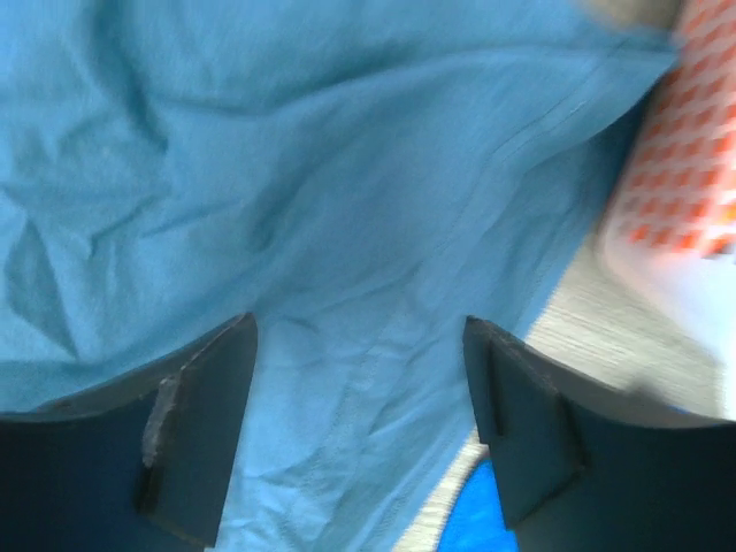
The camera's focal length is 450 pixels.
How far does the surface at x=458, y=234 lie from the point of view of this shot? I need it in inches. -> 7.6
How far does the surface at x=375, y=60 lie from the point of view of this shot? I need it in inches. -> 6.6
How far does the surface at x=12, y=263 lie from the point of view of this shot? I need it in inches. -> 6.2
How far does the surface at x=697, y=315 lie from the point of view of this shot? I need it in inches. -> 5.3
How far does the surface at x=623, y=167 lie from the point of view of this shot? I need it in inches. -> 8.0
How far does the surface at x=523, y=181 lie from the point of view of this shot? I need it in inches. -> 7.6
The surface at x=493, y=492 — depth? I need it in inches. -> 8.9
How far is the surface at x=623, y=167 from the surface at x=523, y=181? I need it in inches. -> 2.0
